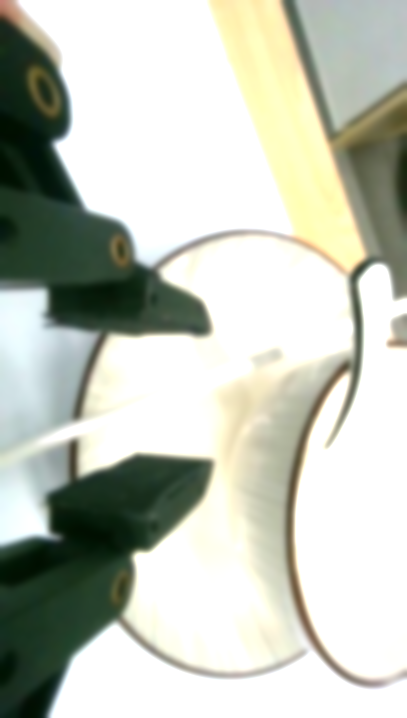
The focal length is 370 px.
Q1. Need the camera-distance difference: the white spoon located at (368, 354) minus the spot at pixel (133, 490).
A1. approximately 1.1 in

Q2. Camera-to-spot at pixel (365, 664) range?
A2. approximately 4.7 in

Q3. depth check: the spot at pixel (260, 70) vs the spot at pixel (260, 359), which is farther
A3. the spot at pixel (260, 70)

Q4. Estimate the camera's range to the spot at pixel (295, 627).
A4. approximately 4.1 in

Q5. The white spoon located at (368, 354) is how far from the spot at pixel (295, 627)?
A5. approximately 3.2 in

